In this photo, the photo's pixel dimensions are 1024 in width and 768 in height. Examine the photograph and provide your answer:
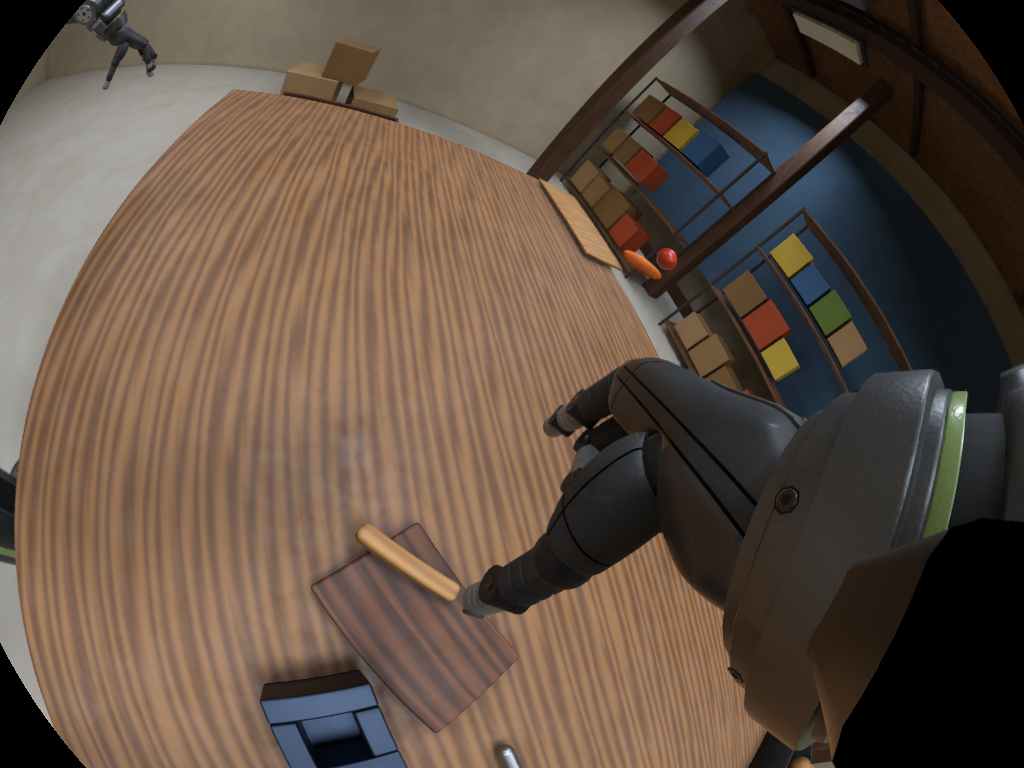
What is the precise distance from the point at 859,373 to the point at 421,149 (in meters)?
4.545

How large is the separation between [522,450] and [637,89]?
5.684 meters

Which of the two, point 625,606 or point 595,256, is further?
point 595,256

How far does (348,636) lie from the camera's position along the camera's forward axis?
0.840ft

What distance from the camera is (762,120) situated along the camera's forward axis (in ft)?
9.962

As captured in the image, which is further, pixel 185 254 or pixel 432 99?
pixel 432 99

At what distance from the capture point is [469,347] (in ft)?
1.923

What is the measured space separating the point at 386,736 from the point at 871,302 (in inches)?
146.85

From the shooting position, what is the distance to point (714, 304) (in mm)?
4422

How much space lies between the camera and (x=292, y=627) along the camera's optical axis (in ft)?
0.786

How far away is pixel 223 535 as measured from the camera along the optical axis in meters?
0.244

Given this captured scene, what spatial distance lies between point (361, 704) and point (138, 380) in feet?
1.407

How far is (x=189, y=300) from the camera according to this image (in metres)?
0.319

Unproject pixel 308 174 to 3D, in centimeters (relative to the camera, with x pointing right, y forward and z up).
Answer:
(-44.3, 56.5, 45.6)

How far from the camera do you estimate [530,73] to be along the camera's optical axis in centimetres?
318.8

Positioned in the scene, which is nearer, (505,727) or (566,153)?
(505,727)

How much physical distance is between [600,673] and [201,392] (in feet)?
2.215

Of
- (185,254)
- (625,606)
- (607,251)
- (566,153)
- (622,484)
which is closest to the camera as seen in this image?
(622,484)

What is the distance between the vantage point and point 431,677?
0.897ft

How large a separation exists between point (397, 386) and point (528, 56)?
4814 millimetres

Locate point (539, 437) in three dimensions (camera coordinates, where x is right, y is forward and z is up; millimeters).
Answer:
(46, 574, -90)

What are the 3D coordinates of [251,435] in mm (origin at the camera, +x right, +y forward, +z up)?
(-298, 314, -59)

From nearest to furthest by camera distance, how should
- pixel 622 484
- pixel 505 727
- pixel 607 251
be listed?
pixel 622 484, pixel 505 727, pixel 607 251
